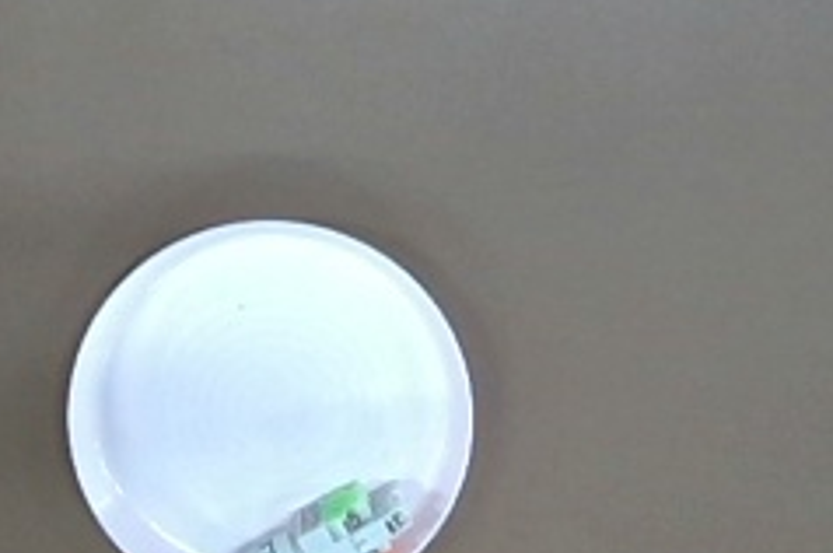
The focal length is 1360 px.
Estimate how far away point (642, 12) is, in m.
0.615
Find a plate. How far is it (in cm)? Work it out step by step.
Position in the image: (267, 365)
Edges: (68, 418), (470, 418)
Apparent size = 470 − 68 = 402 px
Real size ≈ 18.5 cm
Depth = focal length × real size ÷ apparent size = 1360 × 18.5 ÷ 402 = 62.6 cm
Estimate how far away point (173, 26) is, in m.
0.618
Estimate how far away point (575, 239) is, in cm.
62.5
